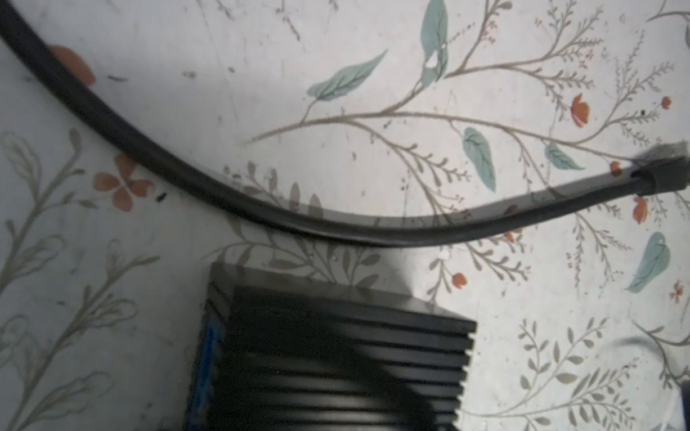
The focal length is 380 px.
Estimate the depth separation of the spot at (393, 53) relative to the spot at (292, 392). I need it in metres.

0.043

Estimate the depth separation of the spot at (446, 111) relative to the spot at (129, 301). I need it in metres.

0.045

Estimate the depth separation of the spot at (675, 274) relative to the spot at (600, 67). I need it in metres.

0.031

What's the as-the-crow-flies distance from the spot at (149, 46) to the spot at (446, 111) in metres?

0.091

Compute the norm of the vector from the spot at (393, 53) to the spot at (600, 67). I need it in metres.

0.099

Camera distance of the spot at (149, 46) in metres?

0.089

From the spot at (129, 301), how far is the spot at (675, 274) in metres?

0.237

